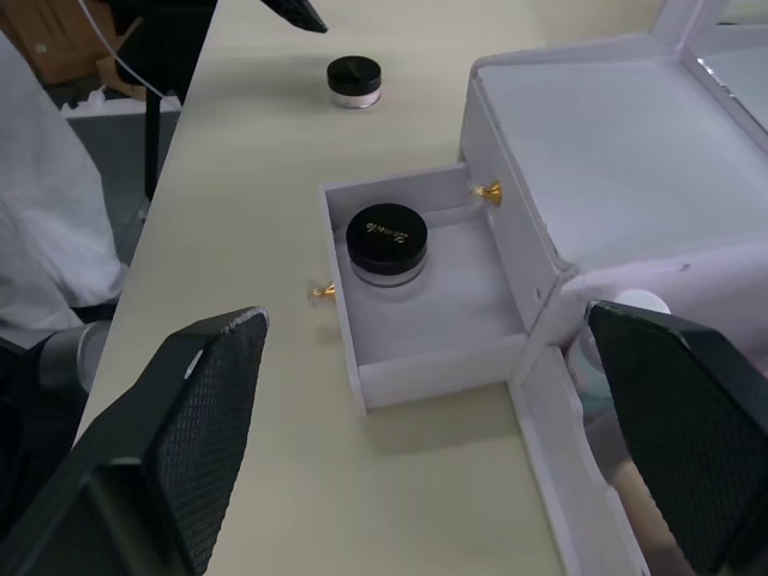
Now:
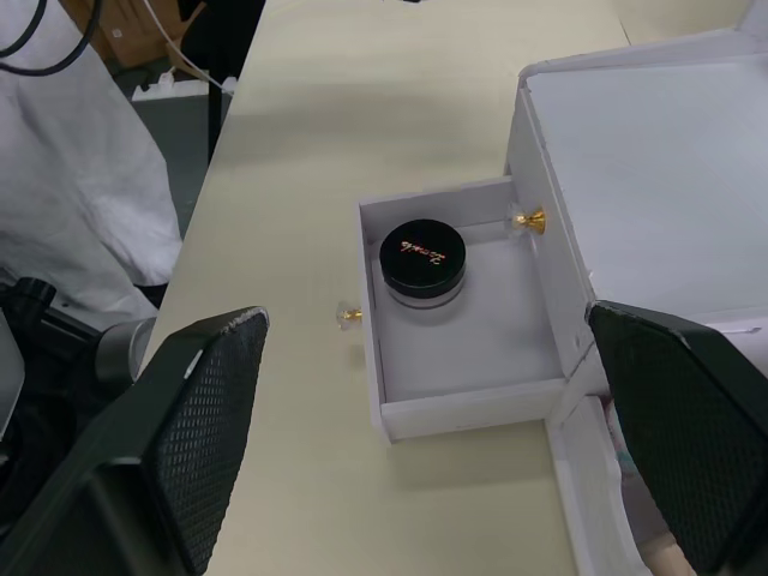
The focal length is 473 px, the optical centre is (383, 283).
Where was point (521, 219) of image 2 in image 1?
[480, 191]
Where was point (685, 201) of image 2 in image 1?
[621, 168]
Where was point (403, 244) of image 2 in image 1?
[368, 225]
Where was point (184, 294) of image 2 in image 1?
[143, 285]
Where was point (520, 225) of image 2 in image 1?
[478, 197]
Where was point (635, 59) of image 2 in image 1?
[569, 56]
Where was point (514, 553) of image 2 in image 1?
[488, 506]
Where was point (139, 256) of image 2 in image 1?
[71, 274]
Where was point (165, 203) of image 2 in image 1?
[99, 219]
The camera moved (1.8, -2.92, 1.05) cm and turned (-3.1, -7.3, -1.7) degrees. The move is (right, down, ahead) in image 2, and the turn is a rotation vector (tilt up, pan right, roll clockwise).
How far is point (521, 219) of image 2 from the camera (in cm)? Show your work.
Match in image 1: (480, 191)
Lens distortion: small
With the camera's turn undone = (480, 191) rotated by (3.1, 7.3, 1.7) degrees = (550, 164)
Parallax in y = 164 − 219 = -55 px
Pixels from centre = 164 − 283 = -119 px
Depth = (focal length × move down − pixels from centre × move ahead) ÷ parallax = (473 × (-2.92) − (-119) × 1.05) ÷ (-55) = (-1381.16 − (-124.95)) ÷ (-55) = -1256.21 ÷ (-55) = 22.8 cm
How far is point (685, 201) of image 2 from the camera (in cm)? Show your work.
Match in image 1: (621, 168)
Lens distortion: small
With the camera's turn undone = (621, 168) rotated by (3.1, 7.3, 1.7) degrees = (711, 139)
Parallax in y = 139 − 201 = -62 px
Pixels from centre = 139 − 283 = -144 px
Depth = (focal length × move down − pixels from centre × move ahead) ÷ parallax = (473 × (-2.92) − (-144) × 1.05) ÷ (-62) = (-1381.16 − (-151.2)) ÷ (-62) = -1229.96 ÷ (-62) = 19.8 cm
